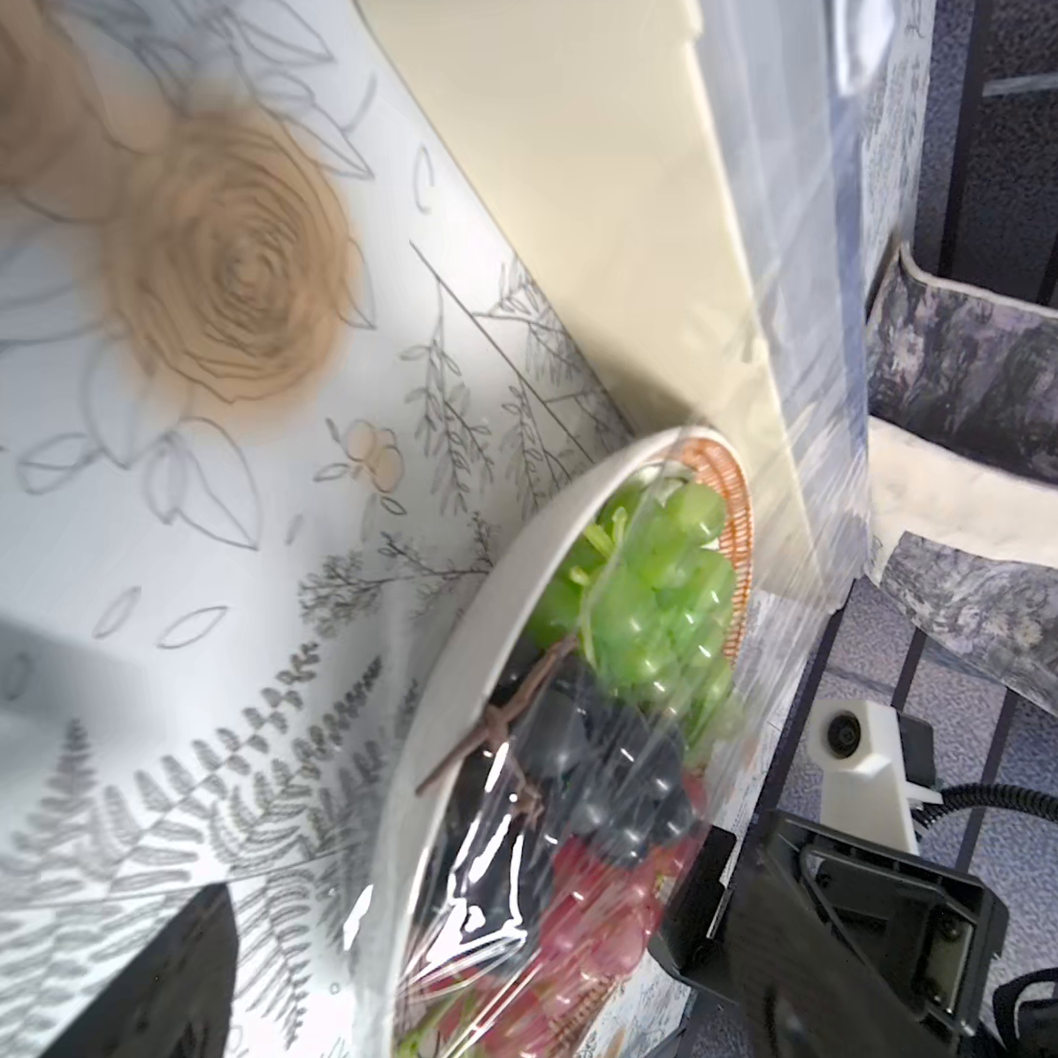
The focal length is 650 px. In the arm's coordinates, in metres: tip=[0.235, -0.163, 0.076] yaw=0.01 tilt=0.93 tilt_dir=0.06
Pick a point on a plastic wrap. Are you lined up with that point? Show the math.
Plastic wrap: at (627, 652)
Spot straight below the gripper: (240, 738)
Error right in the picture ~ 0.088 m
Error up in the picture ~ -0.012 m (measured parallel to the ground, though from here the point appears above the landing spot)
Picture right, in the arm's axes = (cos(yaw), sin(yaw)) = (cos(0.01), sin(0.01)) = (1.000, 0.010)
Picture up, in the arm's axes = (-sin(yaw), cos(yaw)) = (-0.010, 1.000)
Move = error right * picture right + error up * picture up = 0.088 * (1.000, 0.010) + (-0.012) * (-0.010, 1.000) = (0.088, -0.011) m
New position = tip + move = (0.235, -0.163) + (0.088, -0.011) = (0.323, -0.174) m
Length of the move = sqrt(0.088**2 + (-0.011)**2) = 0.089 m
Lined up (within 0.02 m)? 0.089 >= 0.02, so no
